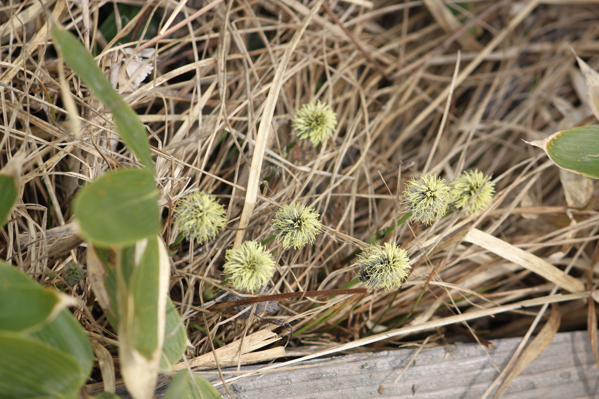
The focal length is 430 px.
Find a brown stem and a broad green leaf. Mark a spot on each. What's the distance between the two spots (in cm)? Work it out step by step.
Brown stem: at (287, 297), depth ≈ 14.9 cm
Broad green leaf: at (105, 94), depth ≈ 11.9 cm
Offset across the image ≈ 8.0 cm
Depth offset = 14.9 - 11.9 = 3.0 cm
Straight-line distance = √(offset across the image² + depth offset²) = √(8.0² + 3.0²) = 8.5 cm
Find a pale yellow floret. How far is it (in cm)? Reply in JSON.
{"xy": [383, 266], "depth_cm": 14.6}
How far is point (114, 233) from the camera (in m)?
0.10
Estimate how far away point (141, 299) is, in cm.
11.7
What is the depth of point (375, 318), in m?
0.21
